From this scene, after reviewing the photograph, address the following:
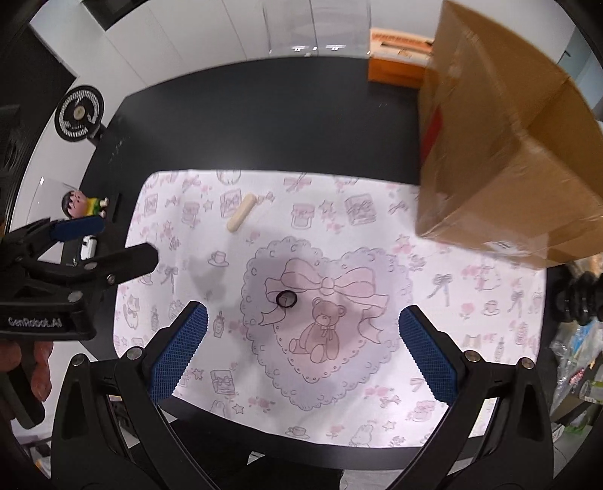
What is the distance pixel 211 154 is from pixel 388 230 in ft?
1.049

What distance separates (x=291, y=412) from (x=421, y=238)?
302mm

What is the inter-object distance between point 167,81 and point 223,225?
0.555m

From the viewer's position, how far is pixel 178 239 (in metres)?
0.343

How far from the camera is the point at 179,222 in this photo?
0.349m

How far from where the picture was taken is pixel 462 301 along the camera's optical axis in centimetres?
25.7

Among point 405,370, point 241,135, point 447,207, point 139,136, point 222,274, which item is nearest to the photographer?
point 447,207

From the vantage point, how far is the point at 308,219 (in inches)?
12.49

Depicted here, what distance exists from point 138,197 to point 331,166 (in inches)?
15.09

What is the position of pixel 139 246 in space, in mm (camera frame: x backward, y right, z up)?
(-110, -93, -4)

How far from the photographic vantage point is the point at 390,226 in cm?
29.8

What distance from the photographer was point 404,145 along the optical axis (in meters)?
0.322

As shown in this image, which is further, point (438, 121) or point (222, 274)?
point (222, 274)

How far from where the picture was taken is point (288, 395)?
26.4 centimetres

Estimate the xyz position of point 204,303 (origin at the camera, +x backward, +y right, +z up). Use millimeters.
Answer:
(-311, -143, -95)

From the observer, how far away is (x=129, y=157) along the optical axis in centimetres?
42.5

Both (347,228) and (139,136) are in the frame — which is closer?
(347,228)
